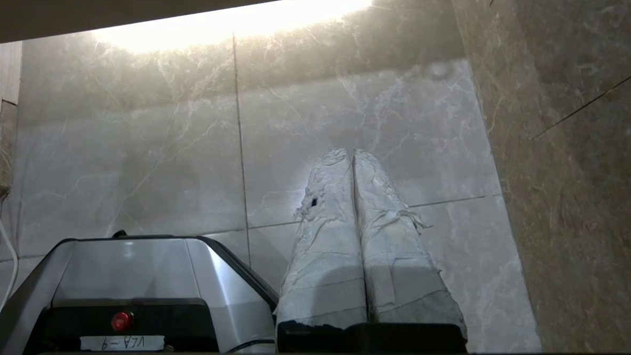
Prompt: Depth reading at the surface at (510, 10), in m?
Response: 0.617 metres

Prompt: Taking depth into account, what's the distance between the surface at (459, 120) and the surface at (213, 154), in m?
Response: 0.588 metres

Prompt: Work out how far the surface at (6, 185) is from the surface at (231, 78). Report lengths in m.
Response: 0.598 metres

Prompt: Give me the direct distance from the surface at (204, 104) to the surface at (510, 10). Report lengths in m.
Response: 0.686 metres

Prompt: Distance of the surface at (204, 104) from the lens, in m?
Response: 0.850 metres

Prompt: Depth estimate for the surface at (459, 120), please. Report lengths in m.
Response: 0.795 metres

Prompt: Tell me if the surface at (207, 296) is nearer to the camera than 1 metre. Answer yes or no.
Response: Yes

